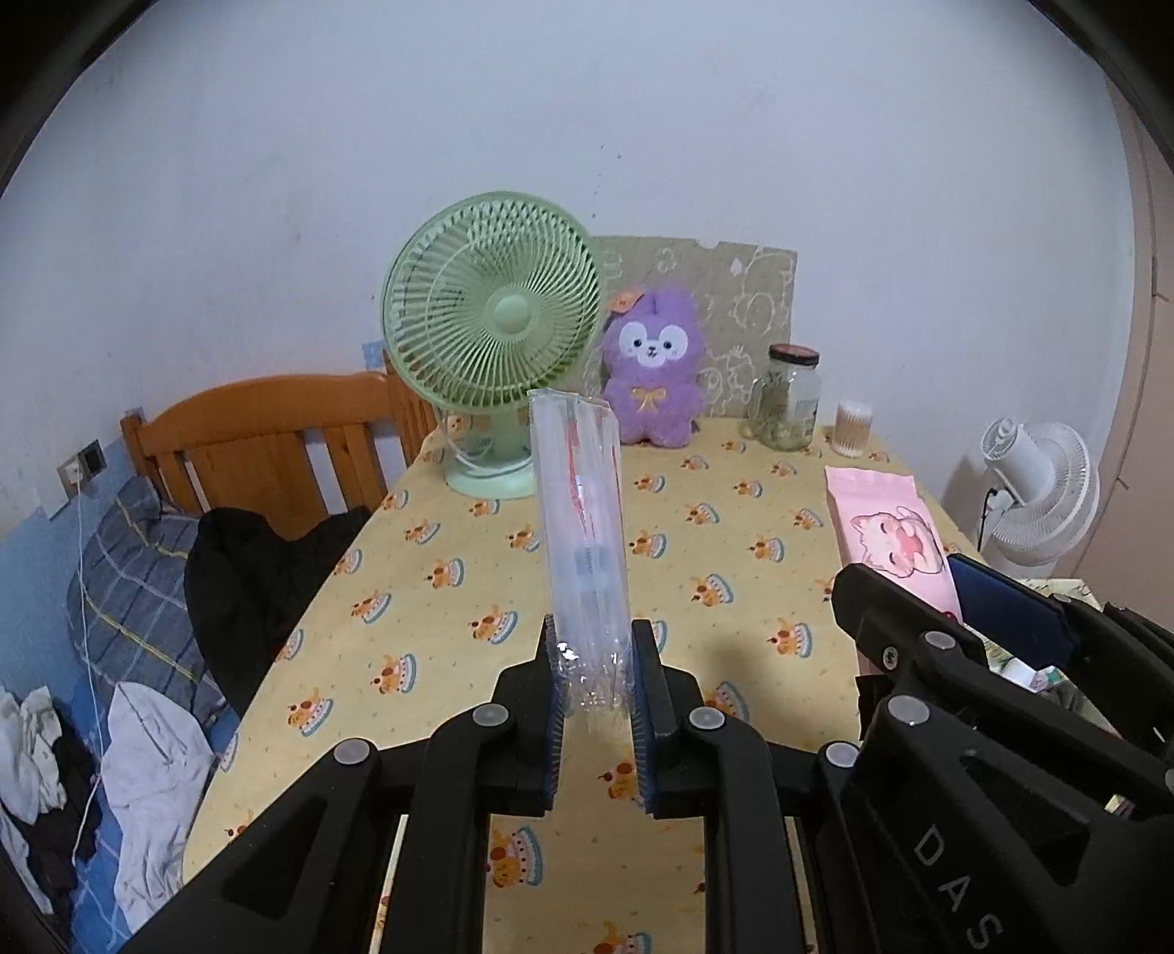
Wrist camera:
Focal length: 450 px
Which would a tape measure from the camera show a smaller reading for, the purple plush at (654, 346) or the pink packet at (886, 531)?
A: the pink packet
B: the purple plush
A: the pink packet
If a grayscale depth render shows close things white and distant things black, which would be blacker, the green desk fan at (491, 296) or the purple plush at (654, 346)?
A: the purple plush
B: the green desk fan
A: the purple plush
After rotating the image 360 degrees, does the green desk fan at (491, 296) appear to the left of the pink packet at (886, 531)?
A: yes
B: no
A: yes
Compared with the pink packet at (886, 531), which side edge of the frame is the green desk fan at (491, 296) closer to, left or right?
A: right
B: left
B: left
